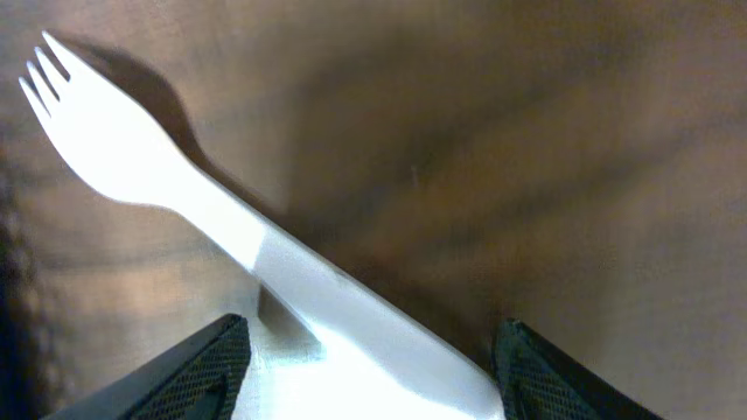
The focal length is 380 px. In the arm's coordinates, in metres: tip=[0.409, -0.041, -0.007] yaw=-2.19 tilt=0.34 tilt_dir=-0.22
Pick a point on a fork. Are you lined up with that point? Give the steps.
Fork: at (114, 146)
Where the gripper would land: (372, 335)
Offset right in the picture: about -0.074 m
Offset up in the picture: about 0.050 m
Picture right, in the arm's axes = (cos(yaw), sin(yaw)) = (cos(-2.19), sin(-2.19)) = (-0.580, -0.814)
Picture up, in the arm's axes = (-sin(yaw), cos(yaw)) = (0.814, -0.580)
Move = offset right * picture right + offset up * picture up = -0.074 * (-0.580, -0.814) + 0.050 * (0.814, -0.580) = (0.084, 0.031) m
Target = tip + move = (0.409, -0.041) + (0.084, 0.031) = (0.493, -0.010) m
Length of the move = sqrt(0.084^2 + 0.031^2) = 0.090 m
Lined up (within 0.02 m)? 0.090 >= 0.02, so no
